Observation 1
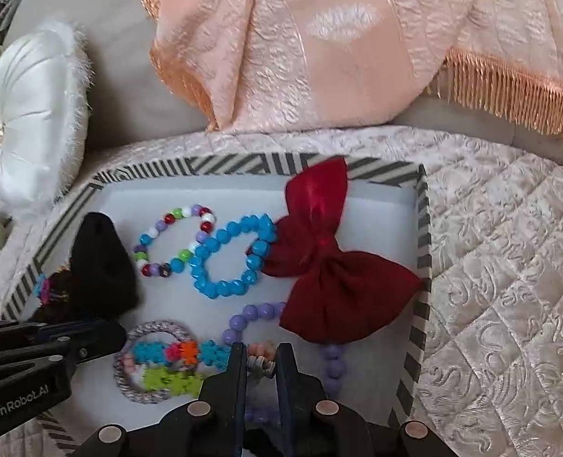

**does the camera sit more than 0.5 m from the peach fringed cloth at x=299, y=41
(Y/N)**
N

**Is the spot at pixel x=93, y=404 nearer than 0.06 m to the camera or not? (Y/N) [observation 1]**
N

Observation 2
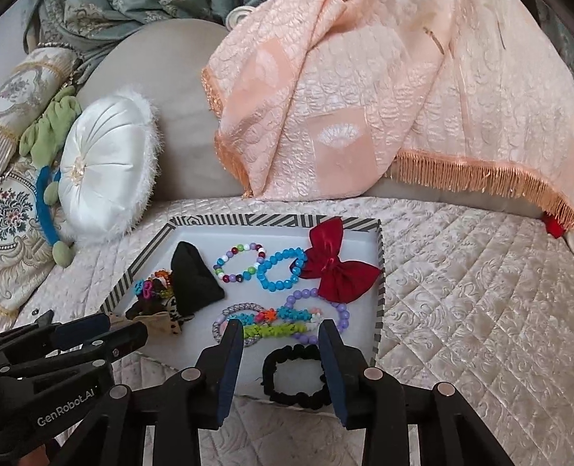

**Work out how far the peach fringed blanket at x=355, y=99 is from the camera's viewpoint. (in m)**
Maybe 0.325 m.

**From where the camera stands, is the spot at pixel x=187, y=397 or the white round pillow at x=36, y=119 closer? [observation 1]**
The spot at pixel x=187, y=397 is nearer the lens.

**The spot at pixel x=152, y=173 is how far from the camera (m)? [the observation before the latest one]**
I'd estimate 0.258 m.

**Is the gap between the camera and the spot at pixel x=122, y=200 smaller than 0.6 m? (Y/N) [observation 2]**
Y

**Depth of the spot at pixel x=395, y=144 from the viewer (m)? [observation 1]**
The camera is 0.249 m from the spot at pixel x=395, y=144.

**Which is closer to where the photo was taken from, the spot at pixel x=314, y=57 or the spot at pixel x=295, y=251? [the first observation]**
It looks like the spot at pixel x=295, y=251 is nearer.

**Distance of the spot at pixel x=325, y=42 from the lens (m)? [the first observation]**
0.226 m.

